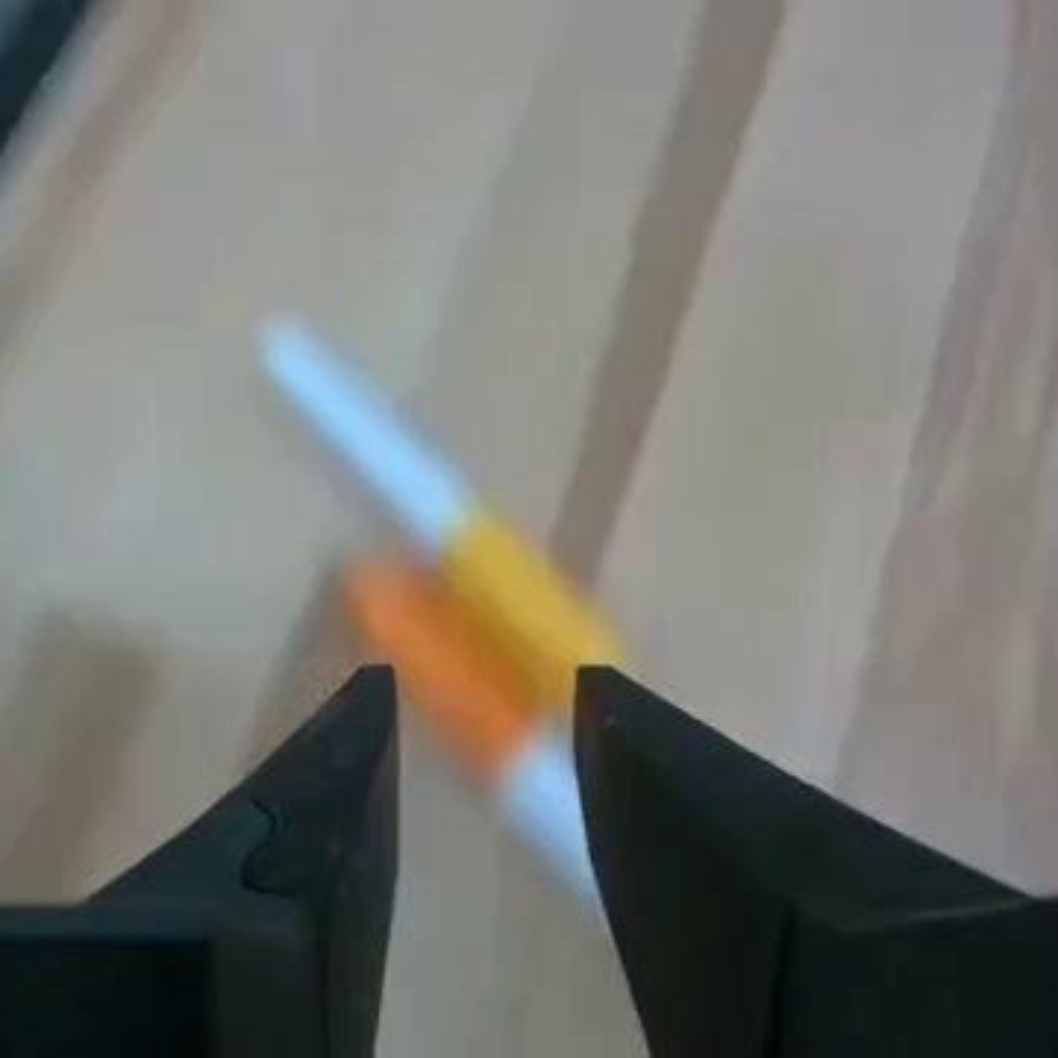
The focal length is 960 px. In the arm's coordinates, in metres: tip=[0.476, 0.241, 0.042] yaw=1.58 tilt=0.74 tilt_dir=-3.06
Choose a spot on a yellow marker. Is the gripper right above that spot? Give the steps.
Yellow marker: pixel (518, 598)
Going straight down, the gripper lands at: (481, 747)
Offset right in the image ≈ 0.006 m
Offset up in the image ≈ 0.024 m
Image right, in the arm's axes = (cos(yaw), sin(yaw)) = (cos(1.58), sin(1.58)) = (-0.009, 1.000)
Image up, in the arm's axes = (-sin(yaw), cos(yaw)) = (-1.000, -0.009)
Move = offset right × image right + offset up × image up = 0.006 × (-0.009, 1.000) + 0.024 × (-1.000, -0.009) = (-0.024, 0.006) m
New position = tip + move = (0.476, 0.241) + (-0.024, 0.006) = (0.452, 0.247) m
Length of the move = √((-0.024)² + 0.006²) = 0.025 m
Lined up (within 0.02 m)? 0.025 ≥ 0.02, so no
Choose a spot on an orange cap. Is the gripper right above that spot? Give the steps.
Orange cap: pixel (459, 680)
Going straight down, the gripper lands at: (481, 747)
Offset right in the image ≈ -0.003 m
Offset up in the image ≈ 0.011 m
Image right, in the arm's axes = (cos(yaw), sin(yaw)) = (cos(1.58), sin(1.58)) = (-0.009, 1.000)
Image up, in the arm's axes = (-sin(yaw), cos(yaw)) = (-1.000, -0.009)
Move = offset right × image right + offset up × image up = -0.003 × (-0.009, 1.000) + 0.011 × (-1.000, -0.009) = (-0.011, -0.003) m
New position = tip + move = (0.476, 0.241) + (-0.011, -0.003) = (0.465, 0.238) m
Length of the move = √((-0.011)² + (-0.003)²) = 0.011 m
Lined up (within 0.02 m)? 0.011 < 0.02, so yes
